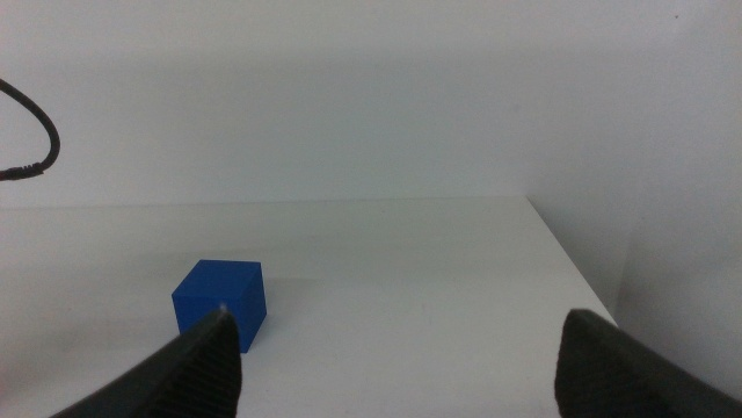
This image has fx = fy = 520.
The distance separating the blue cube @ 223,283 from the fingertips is 0.300 metres.
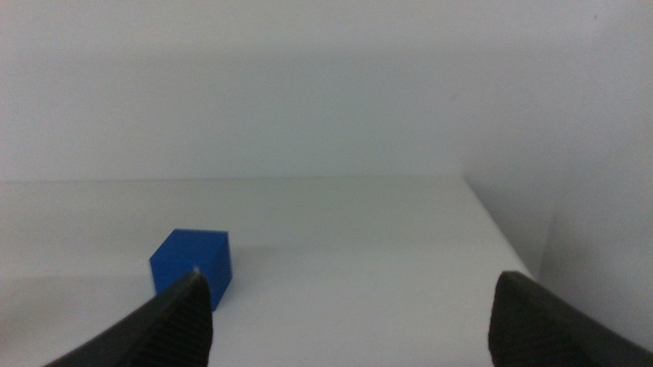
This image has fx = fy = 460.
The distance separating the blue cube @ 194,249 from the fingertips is 0.313 metres.
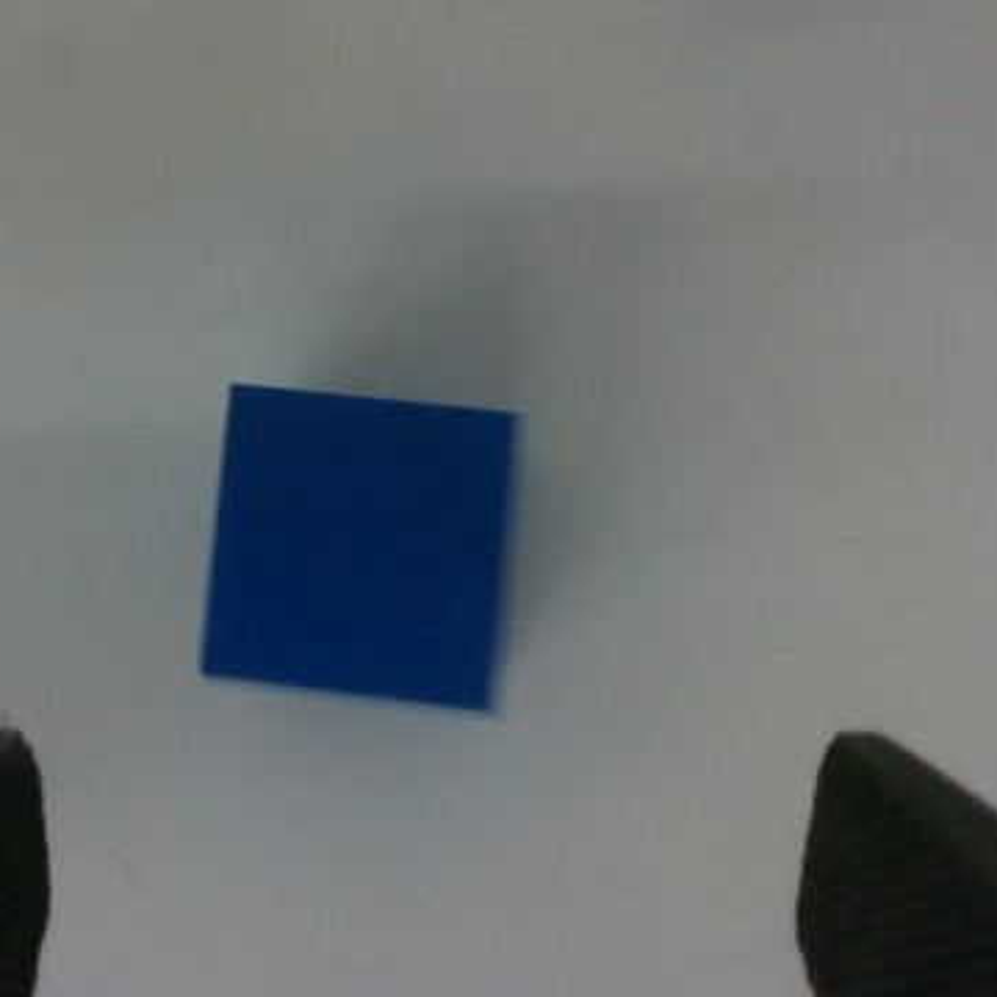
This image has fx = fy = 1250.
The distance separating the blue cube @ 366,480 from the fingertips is 0.100 metres.
